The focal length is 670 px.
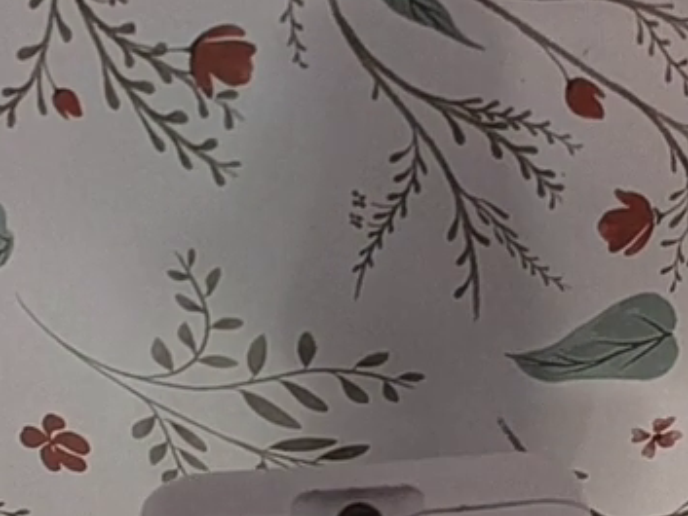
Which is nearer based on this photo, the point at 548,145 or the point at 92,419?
the point at 548,145

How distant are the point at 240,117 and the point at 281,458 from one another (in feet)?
0.230

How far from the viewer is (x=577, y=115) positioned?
108 millimetres

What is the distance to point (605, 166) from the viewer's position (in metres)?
0.110

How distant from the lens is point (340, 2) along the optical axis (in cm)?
10.4

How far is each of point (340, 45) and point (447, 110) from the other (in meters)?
0.021

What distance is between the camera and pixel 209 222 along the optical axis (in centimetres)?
11.8

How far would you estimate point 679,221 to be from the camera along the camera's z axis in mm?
112

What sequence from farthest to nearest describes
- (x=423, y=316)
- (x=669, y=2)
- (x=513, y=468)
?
(x=423, y=316) → (x=669, y=2) → (x=513, y=468)

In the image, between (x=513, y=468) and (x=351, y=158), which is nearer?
(x=513, y=468)

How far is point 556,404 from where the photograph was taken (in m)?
0.127

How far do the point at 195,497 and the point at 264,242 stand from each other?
0.191ft

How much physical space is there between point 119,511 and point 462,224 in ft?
0.338

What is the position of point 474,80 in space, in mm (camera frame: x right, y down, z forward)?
(22, -30, 107)

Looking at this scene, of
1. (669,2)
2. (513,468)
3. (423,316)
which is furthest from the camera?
(423,316)

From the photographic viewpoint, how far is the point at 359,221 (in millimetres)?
116

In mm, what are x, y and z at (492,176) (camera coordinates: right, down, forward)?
(25, -14, 112)

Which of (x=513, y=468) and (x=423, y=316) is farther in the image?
(x=423, y=316)

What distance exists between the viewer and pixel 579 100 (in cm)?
10.7

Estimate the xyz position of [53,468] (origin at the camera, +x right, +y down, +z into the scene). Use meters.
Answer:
(-0.068, 0.049, 0.141)

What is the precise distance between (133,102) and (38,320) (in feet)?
0.167

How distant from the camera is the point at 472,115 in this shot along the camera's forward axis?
0.109 m

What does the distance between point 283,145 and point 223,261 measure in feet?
0.081
